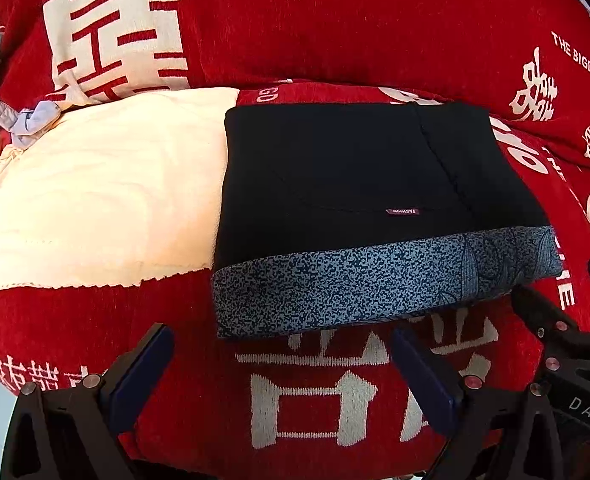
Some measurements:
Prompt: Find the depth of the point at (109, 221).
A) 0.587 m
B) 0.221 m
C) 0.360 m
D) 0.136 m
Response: B

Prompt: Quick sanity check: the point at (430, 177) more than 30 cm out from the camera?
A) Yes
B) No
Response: B

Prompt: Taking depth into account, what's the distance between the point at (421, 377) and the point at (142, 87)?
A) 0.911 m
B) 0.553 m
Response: B

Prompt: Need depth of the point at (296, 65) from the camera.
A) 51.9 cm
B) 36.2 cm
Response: B

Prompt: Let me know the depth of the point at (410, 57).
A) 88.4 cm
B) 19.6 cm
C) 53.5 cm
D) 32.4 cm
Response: D

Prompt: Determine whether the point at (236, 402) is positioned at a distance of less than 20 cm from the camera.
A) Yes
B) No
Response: A

